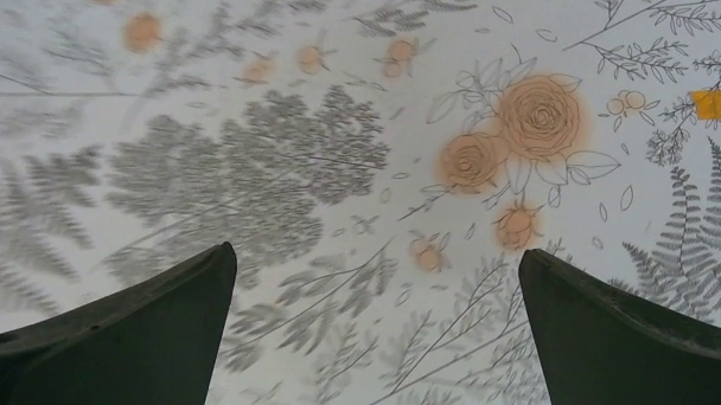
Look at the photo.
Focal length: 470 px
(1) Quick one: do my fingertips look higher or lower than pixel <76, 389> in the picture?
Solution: higher
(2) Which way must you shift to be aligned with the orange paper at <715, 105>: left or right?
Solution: right
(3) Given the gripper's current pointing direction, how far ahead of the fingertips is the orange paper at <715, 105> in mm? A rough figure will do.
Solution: 102 millimetres
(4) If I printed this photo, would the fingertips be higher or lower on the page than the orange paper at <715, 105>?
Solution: lower
